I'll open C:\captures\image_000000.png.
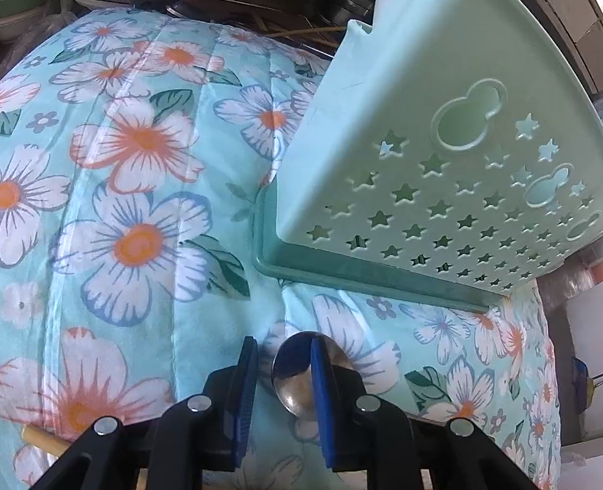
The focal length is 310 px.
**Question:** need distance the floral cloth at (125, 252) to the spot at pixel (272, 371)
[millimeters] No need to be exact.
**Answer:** Close to 74 mm.

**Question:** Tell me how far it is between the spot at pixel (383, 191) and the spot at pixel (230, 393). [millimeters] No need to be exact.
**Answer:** That's roughly 82 mm.

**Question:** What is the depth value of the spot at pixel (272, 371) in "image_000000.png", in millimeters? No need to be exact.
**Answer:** About 111 mm from the camera.

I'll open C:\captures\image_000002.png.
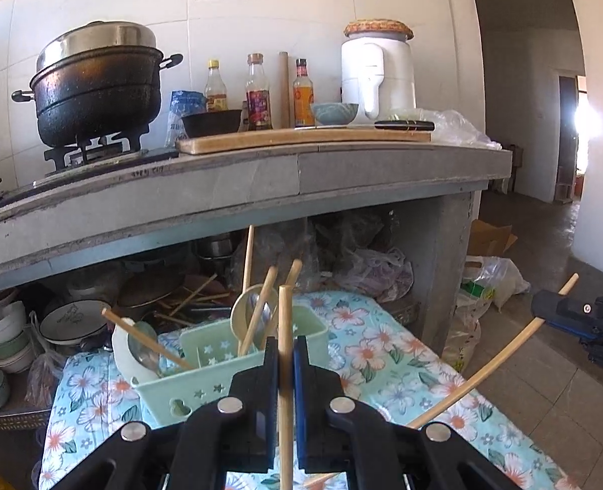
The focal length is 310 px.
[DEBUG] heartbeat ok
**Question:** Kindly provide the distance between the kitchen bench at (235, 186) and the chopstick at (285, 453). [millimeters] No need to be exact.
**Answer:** They're about 325 mm apart.

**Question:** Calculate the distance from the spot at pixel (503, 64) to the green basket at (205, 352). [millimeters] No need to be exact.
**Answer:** approx 5381 mm

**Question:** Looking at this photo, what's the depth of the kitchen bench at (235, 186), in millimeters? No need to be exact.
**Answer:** The depth is 378 mm.

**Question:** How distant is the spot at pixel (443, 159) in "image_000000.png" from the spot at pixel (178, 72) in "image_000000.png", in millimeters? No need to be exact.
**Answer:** approx 175 mm

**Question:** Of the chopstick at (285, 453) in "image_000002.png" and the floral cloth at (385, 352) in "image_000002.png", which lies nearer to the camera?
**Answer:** the chopstick

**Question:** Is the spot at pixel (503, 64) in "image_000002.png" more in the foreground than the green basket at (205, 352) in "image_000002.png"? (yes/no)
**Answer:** No.

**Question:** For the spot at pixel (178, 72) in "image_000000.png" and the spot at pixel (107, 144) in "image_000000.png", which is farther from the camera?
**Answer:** The spot at pixel (178, 72) in "image_000000.png" is more distant.

